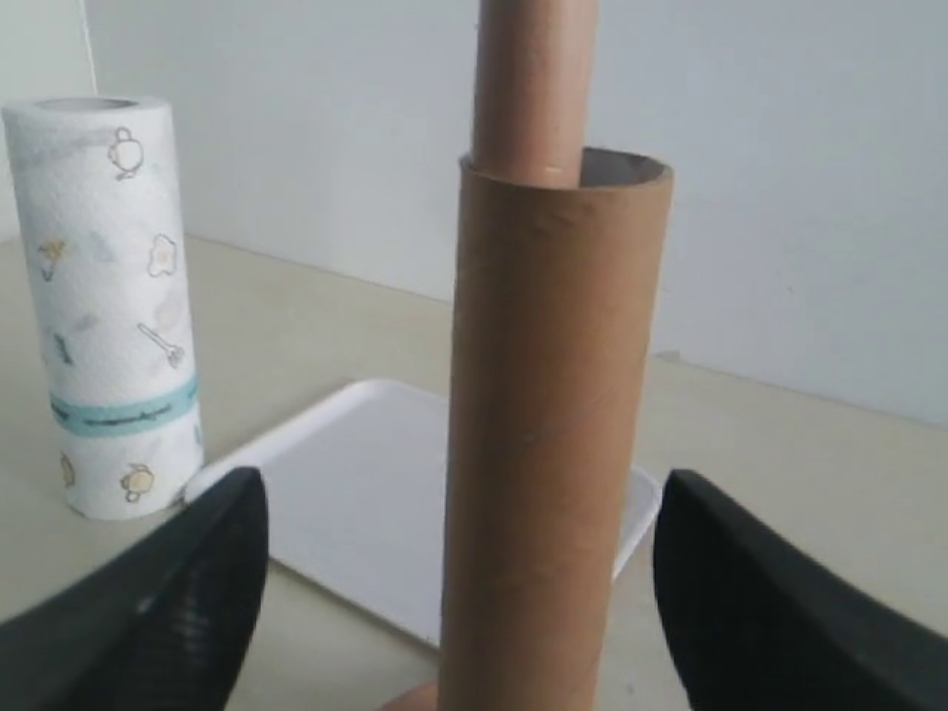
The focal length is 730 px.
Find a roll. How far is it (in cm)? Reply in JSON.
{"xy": [94, 162], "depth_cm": 37.4}
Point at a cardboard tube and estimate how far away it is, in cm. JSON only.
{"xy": [557, 265], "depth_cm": 15.6}
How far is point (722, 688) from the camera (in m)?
0.097
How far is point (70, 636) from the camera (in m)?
0.070
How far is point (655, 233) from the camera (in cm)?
16.1
